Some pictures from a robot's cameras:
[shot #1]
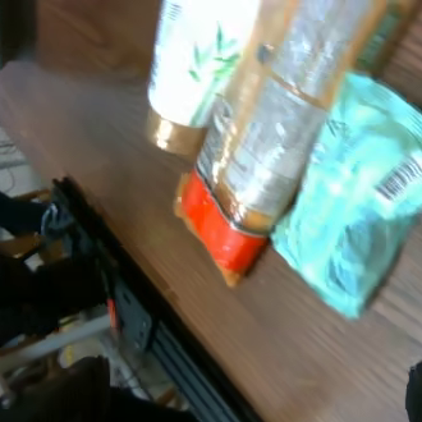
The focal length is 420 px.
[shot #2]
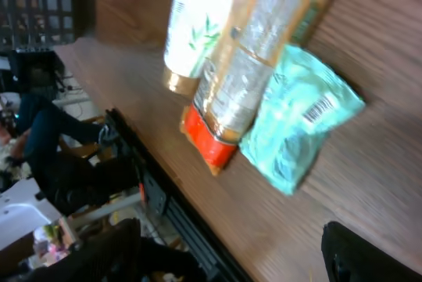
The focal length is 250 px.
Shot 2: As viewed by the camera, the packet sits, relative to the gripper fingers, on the right.
